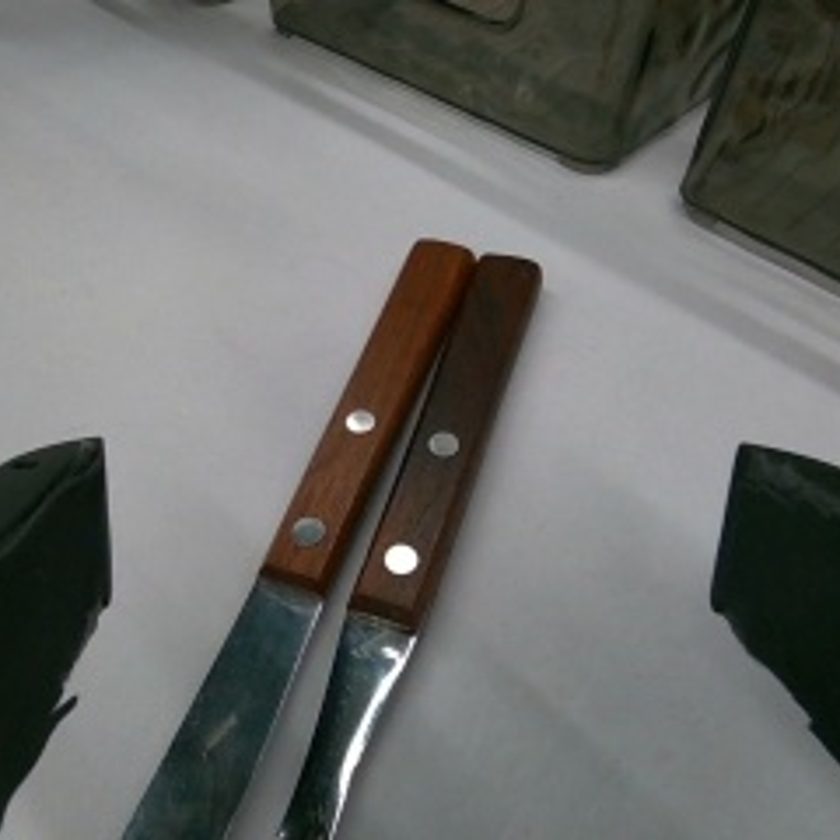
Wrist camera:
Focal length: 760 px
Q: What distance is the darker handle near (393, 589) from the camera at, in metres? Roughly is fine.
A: about 0.13 m
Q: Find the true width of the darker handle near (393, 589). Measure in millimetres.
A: about 13 mm
